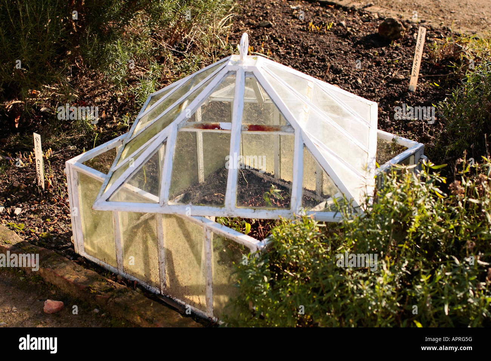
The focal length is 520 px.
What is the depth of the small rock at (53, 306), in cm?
409.4
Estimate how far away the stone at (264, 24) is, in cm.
765.6
